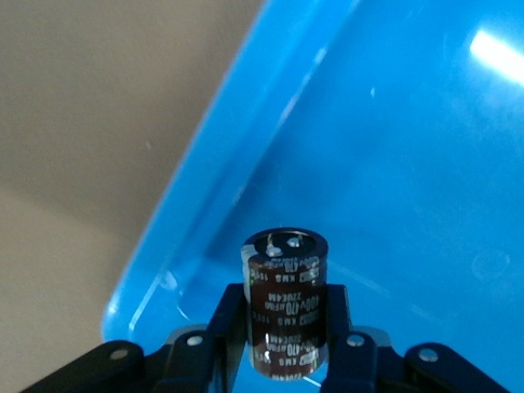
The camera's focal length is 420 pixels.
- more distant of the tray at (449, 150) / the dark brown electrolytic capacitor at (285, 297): tray
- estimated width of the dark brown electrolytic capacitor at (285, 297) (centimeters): 2.7
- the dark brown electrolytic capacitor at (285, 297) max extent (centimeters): 5.2
